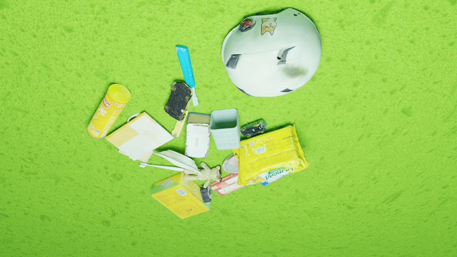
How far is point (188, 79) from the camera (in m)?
0.979
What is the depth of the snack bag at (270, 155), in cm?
109.2
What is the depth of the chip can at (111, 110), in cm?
107.0
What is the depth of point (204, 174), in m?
1.251
